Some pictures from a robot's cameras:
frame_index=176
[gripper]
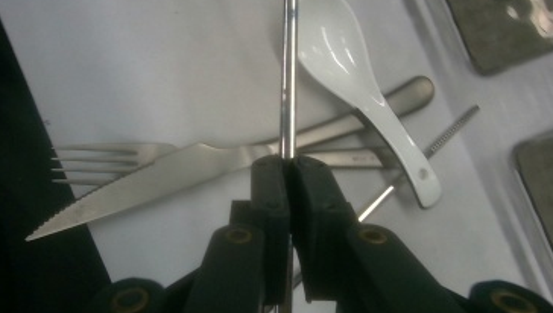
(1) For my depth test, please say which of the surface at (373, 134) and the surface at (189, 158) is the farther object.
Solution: surface at (373, 134)
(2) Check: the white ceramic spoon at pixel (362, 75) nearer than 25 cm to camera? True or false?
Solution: True
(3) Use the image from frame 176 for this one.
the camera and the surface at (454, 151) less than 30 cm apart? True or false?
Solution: True
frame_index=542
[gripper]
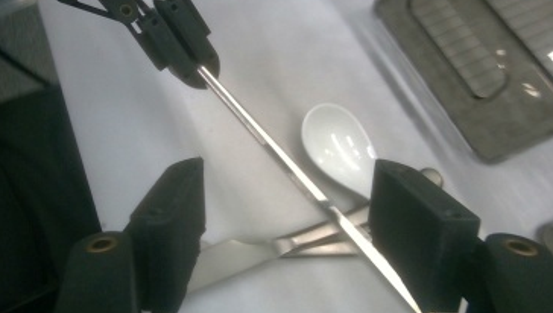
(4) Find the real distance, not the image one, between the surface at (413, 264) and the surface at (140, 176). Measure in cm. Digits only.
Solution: 18.8
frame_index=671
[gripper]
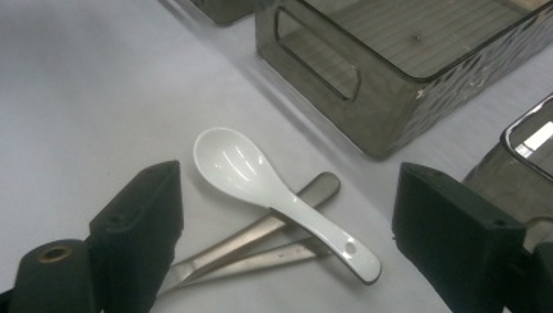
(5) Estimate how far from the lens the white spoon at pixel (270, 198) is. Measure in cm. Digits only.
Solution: 20.0
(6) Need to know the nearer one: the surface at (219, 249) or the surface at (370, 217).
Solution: surface at (219, 249)
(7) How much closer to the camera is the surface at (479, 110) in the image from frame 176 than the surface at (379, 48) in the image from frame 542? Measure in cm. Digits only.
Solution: 4.8
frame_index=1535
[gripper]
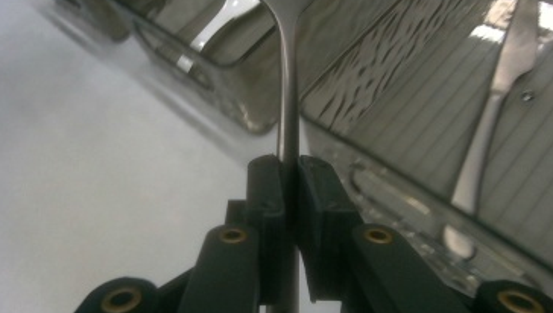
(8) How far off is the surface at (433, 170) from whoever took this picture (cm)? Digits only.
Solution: 20.9
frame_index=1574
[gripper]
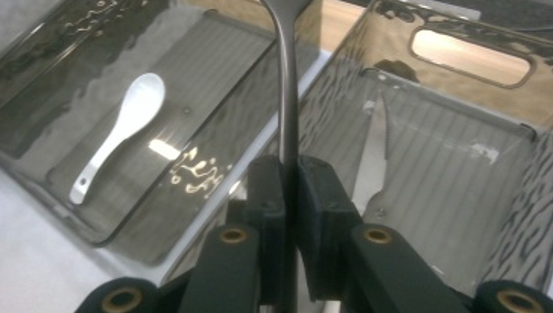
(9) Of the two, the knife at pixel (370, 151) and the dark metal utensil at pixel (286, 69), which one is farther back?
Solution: knife
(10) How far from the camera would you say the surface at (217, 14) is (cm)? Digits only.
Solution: 37.6
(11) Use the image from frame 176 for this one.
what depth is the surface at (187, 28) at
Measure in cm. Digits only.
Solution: 18.7
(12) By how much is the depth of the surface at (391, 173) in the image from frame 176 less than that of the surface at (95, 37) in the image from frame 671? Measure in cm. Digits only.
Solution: 10.4
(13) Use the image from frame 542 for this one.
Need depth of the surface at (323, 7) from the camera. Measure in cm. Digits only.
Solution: 26.8
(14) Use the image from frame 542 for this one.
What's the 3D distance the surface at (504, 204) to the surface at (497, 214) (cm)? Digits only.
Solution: 0.9
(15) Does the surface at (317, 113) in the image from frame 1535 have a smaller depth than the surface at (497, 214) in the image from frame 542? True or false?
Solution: True
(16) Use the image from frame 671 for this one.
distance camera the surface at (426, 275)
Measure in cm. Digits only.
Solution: 8.5
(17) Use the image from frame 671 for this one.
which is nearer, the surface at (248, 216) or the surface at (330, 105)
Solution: surface at (248, 216)
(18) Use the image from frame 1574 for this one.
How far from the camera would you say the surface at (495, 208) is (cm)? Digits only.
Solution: 24.9
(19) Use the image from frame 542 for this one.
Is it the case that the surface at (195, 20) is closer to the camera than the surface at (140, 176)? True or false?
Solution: True
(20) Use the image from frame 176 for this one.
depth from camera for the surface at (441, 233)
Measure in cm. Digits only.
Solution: 20.0
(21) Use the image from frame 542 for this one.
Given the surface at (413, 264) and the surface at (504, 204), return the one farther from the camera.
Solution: surface at (504, 204)
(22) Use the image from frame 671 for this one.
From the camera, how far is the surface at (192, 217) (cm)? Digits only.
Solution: 20.5
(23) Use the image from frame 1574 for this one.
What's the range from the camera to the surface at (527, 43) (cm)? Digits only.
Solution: 23.3
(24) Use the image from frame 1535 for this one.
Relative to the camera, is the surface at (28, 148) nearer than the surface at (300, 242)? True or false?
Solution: False
